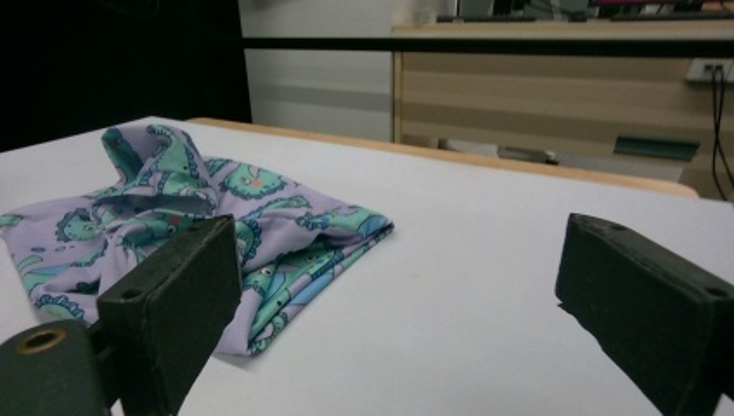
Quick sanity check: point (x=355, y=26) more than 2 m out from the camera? nope
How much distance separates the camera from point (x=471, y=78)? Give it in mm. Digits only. 1341
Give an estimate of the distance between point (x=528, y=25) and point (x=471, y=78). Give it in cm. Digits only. 24.0
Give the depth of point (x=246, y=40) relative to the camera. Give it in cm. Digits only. 135.7
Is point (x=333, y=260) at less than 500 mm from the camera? yep
